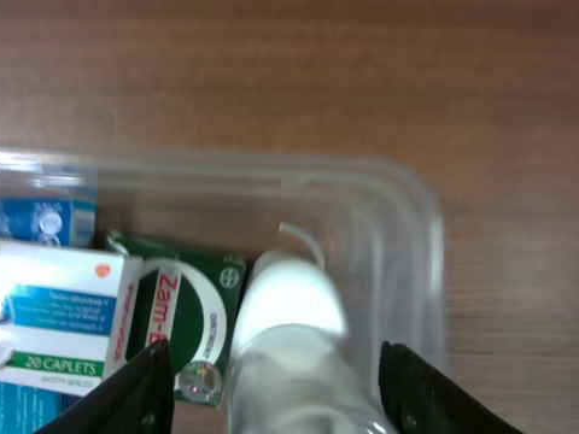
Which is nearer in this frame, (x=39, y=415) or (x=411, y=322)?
(x=39, y=415)

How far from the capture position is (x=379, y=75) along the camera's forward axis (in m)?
0.208

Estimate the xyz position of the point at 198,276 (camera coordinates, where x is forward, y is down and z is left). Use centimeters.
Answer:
(16.7, 2.6, 3.9)

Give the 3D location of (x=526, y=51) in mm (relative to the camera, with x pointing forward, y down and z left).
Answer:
(213, -91, -130)

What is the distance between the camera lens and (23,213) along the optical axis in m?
0.164

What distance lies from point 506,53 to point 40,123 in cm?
25.0

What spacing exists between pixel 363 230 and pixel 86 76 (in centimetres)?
16.5

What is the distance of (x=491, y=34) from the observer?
0.697 feet

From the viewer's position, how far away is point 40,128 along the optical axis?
0.199 meters

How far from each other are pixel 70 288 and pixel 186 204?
75 mm

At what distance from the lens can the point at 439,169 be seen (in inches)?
8.16

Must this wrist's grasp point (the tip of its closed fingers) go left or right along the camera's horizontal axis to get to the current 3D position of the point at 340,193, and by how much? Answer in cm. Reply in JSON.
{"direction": "right", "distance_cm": 2.7}

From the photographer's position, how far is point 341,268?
0.664 feet

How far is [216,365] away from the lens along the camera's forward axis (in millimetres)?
166

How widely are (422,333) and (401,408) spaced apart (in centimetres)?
13.1

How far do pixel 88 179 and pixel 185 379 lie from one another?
0.111 metres

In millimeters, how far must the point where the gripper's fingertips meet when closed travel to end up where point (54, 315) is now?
91

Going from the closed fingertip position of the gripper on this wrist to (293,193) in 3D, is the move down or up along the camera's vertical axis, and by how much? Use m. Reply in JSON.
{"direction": "up", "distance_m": 0.047}

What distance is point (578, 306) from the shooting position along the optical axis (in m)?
0.207

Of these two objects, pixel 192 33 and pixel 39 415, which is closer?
pixel 39 415

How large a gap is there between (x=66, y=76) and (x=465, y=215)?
0.221 m

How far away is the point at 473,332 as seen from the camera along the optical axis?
203 millimetres

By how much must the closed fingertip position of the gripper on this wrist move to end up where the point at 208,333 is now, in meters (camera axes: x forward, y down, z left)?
(0.071, 0.015, 0.034)

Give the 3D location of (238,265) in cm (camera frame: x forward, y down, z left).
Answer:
(17.6, 2.2, 2.3)
